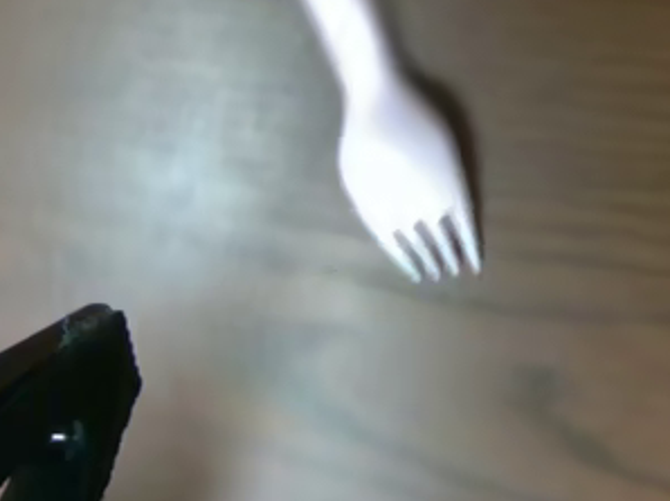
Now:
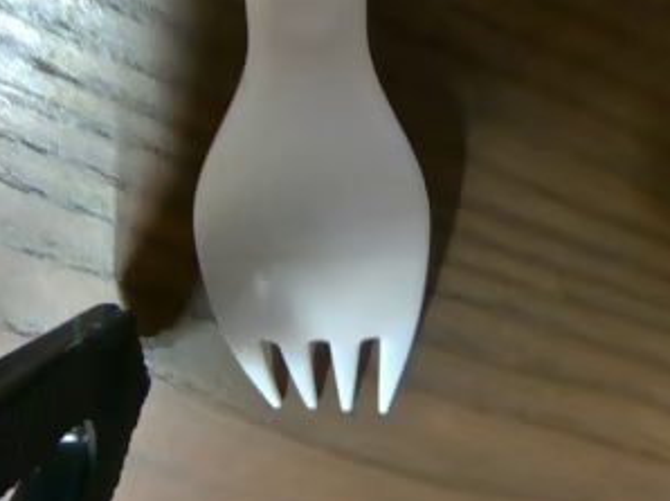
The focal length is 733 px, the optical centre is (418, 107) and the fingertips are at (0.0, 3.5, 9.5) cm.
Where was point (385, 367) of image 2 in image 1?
[465, 237]
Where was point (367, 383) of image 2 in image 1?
[460, 252]
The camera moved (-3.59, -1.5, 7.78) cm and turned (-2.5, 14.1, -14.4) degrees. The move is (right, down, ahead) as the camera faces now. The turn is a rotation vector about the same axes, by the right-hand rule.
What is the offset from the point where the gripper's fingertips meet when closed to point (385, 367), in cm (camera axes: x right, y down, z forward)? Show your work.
Match in image 1: (465, 237)
Lens distortion: small
Without the rotation = (465, 237) rotated by (2.5, -14.1, 14.4) degrees = (255, 191)
Disparity in y = 191 − 367 = -176 px
Pixels from centre = 191 − 107 = 84 px
Depth = (focal length × move down − pixels from centre × move ahead) ÷ disparity = (733 × (-1.5) − 84 × 7.78) ÷ (-176) = (-1099.5 − 653.52) ÷ (-176) = -1753.02 ÷ (-176) = 10.0 cm
Right of the camera = (x − centre x) × depth ÷ focal length = (385 − 418) × 10.0 ÷ 733 = -0.5 cm
Down from the camera = (y − centre y) × depth ÷ focal length = (367 − 107) × 10.0 ÷ 733 = 3.5 cm
From the fingertips = (right, down, depth) − fingertips = (-0.5, 3.5, 10.0) − (0.0, 3.5, 9.5) = (-0.5, 0.0, 0.5) cm
Would the fingertips close on that exact spot? yes
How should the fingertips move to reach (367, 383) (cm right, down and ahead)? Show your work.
Match in image 1: (460, 252)
Lens distortion: small
Without the rotation = (460, 252) rotated by (2.5, -14.1, 14.4) degrees = (246, 205)
Disparity in y = 205 − 383 = -178 px
Pixels from centre = 205 − 107 = 98 px
Depth = (focal length × move down − pixels from centre × move ahead) ÷ disparity = (733 × (-1.5) − 98 × 7.78) ÷ (-178) = (-1099.5 − 762.44) ÷ (-178) = -1861.94 ÷ (-178) = 10.5 cm
Right of the camera = (x − centre x) × depth ÷ focal length = (367 − 418) × 10.5 ÷ 733 = -0.7 cm
Down from the camera = (y − centre y) × depth ÷ focal length = (383 − 107) × 10.5 ÷ 733 = 4.0 cm
From the fingertips = (right, down, depth) − fingertips = (-0.7, 4.0, 10.5) − (0.0, 3.5, 9.5) = (-0.7, 0.5, 1.0) cm
Would the fingertips close on that exact spot? maybe
